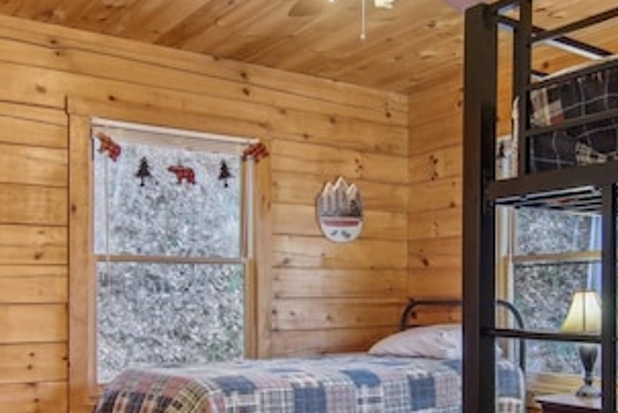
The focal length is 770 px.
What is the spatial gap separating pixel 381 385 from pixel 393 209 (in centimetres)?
172

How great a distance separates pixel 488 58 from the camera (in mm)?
1557

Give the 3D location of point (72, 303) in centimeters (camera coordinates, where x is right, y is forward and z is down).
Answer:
(-111, 371, 47)

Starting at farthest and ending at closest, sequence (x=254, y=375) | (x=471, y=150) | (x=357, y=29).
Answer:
(x=357, y=29) → (x=254, y=375) → (x=471, y=150)

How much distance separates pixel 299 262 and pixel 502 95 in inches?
57.6

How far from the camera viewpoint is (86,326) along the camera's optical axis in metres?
3.72

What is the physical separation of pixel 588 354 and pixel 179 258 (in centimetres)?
212

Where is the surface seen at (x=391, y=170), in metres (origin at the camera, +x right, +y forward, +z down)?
(0.53, 4.84, -0.22)

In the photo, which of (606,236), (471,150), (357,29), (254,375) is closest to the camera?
(606,236)

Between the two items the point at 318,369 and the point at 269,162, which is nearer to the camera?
the point at 318,369

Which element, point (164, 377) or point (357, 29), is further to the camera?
point (357, 29)

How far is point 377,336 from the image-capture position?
15.3ft

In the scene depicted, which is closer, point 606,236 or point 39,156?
point 606,236

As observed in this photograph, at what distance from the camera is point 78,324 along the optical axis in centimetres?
370

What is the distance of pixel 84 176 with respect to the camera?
3.82 meters

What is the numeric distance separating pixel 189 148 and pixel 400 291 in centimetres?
161

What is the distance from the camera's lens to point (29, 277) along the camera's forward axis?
364 cm

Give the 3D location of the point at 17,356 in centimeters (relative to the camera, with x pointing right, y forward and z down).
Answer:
(-132, 356, 69)

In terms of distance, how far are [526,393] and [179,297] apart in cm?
193

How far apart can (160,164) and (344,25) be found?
3.94 ft

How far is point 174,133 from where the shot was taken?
13.5 ft

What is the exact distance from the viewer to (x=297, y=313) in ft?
14.4

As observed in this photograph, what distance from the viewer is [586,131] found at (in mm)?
1453
